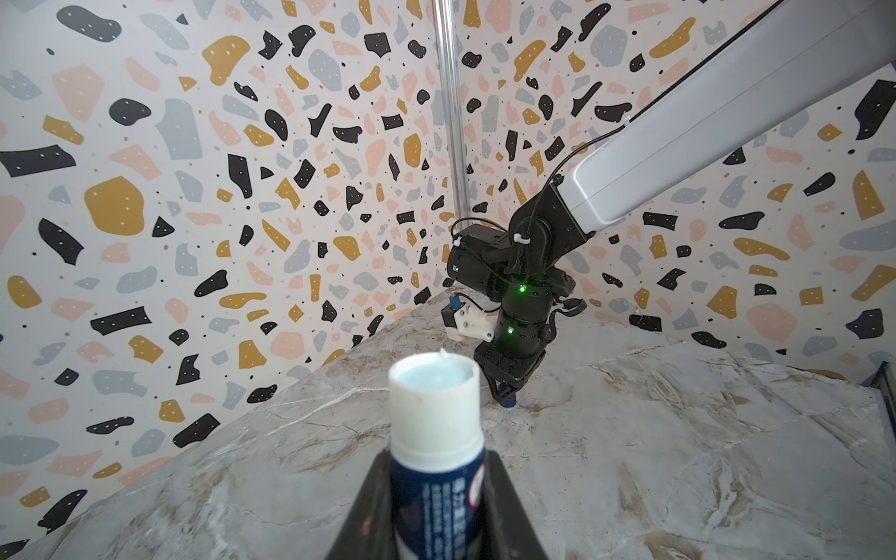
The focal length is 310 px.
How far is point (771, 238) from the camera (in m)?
0.470
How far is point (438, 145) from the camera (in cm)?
74.5
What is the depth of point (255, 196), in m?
0.500
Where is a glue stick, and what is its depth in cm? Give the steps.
Position in the image: (437, 442)
Opposite edges: (391, 455), (483, 454)
Span in the image = √((483 - 391)² + (455 - 454)²) = 92 px
Real span ≈ 2.2 cm
Depth = focal length × real span / span in the image = 310 × 2.2 / 92 = 7.4 cm
